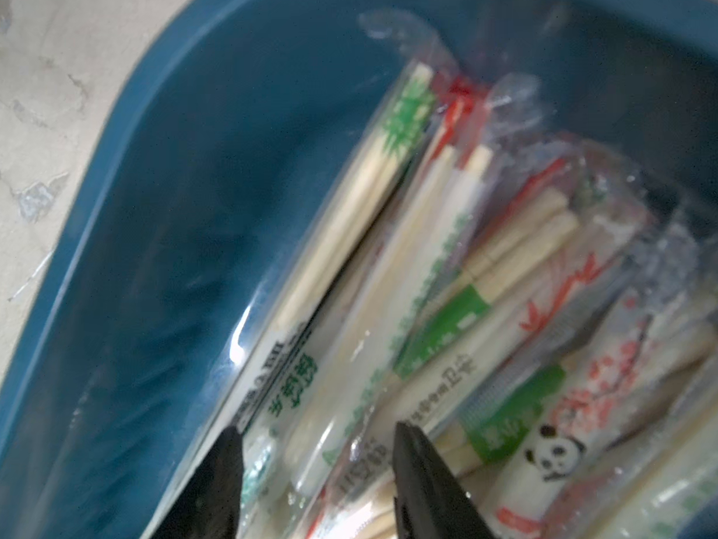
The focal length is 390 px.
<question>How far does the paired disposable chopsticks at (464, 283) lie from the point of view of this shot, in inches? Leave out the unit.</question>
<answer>3.9</answer>
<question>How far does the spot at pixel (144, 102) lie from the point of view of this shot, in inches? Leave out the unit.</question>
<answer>2.7</answer>
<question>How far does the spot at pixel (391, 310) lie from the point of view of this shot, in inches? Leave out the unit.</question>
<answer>3.8</answer>
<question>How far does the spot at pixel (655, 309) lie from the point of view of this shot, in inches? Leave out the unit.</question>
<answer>3.5</answer>
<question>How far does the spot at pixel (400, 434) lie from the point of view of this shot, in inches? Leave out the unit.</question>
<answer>3.9</answer>
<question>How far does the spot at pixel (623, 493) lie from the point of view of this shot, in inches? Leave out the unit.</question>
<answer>3.6</answer>
